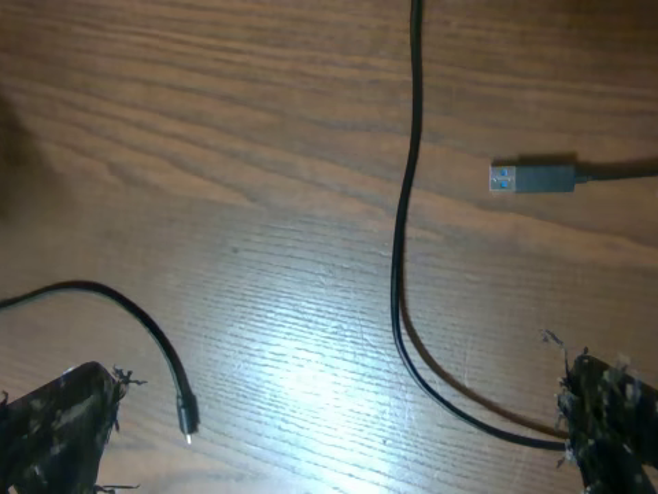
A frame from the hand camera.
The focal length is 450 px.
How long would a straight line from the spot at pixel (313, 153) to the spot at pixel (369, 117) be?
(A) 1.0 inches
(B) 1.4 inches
(B) 1.4 inches
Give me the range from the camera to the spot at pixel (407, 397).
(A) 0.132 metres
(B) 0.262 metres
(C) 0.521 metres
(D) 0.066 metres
(B) 0.262 metres
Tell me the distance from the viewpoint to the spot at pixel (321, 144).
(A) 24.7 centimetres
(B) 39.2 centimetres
(A) 24.7 centimetres
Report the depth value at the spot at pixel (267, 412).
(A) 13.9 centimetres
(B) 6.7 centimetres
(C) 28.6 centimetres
(C) 28.6 centimetres
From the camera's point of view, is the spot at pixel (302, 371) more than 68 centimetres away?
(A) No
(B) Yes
(A) No
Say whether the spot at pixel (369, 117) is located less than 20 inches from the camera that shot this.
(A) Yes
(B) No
(A) Yes
